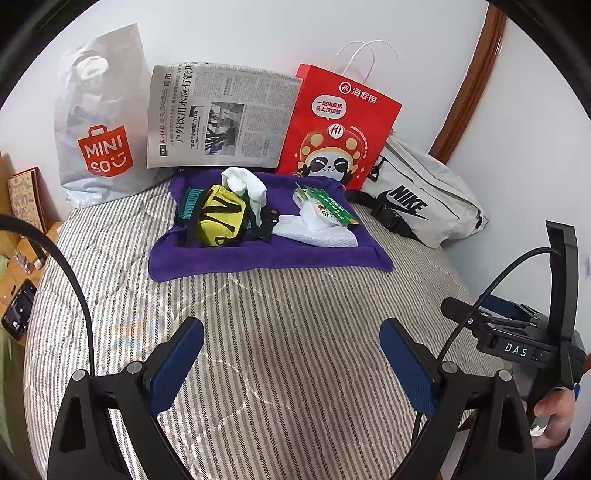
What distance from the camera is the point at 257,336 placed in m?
0.26

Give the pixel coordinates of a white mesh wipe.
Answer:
(318, 233)

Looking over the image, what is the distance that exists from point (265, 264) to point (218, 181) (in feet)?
0.67

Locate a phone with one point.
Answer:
[19,308]

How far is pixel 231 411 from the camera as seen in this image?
19.1 cm

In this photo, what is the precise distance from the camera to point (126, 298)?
233 millimetres

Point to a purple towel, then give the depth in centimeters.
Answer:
[259, 255], 30.7 centimeters

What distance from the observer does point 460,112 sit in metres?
0.48

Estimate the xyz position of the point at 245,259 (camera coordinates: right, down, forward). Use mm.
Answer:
(-63, 4, 304)

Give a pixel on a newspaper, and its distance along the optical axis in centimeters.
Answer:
[222, 115], 33.6 centimeters

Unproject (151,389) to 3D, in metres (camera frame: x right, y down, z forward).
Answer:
(-0.048, 0.046, 0.057)

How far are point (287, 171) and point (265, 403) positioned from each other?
428mm

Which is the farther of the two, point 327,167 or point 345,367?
point 327,167

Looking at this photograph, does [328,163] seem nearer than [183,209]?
No

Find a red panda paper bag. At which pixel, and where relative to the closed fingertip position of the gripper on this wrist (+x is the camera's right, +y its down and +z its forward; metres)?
(340, 126), offset (0.102, -0.307, 0.279)

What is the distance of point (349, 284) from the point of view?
0.36 meters

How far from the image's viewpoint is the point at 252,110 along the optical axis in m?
0.35

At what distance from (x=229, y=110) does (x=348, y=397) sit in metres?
0.48

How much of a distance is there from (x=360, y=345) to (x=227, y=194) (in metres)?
0.30

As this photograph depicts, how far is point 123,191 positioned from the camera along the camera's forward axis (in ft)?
1.06

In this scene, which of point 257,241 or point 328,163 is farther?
point 328,163

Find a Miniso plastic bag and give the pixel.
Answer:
(100, 122)

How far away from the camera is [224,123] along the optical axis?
34.9cm
